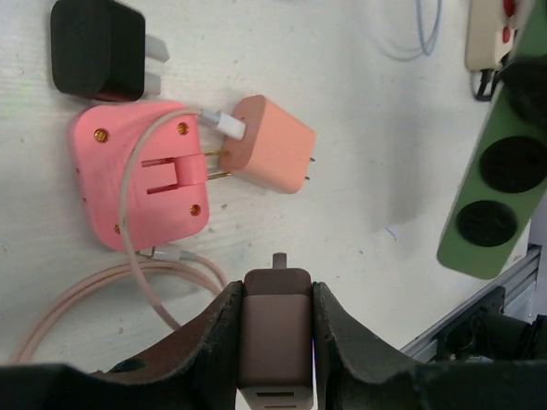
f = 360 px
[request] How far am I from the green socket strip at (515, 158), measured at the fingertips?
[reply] 16.1 cm
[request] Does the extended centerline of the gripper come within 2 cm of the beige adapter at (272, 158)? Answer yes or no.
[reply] yes
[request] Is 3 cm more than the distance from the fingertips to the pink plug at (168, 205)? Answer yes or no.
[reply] no
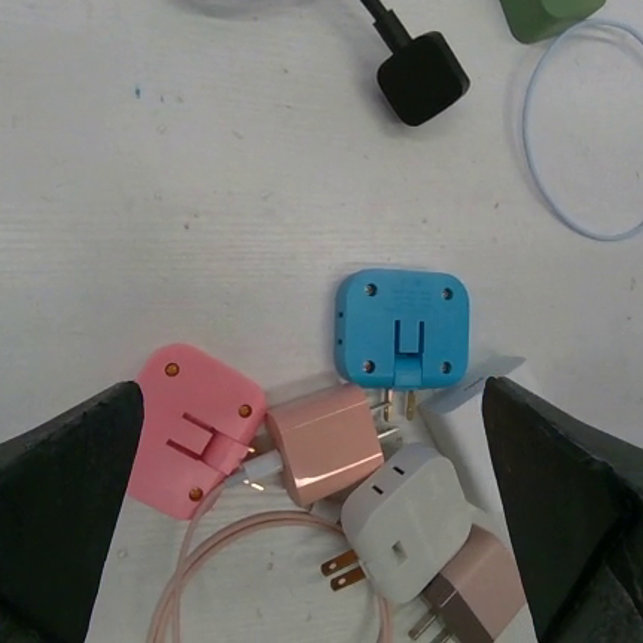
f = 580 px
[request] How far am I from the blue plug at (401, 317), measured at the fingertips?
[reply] 13.1 cm
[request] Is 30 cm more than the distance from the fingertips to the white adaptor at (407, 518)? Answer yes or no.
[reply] yes
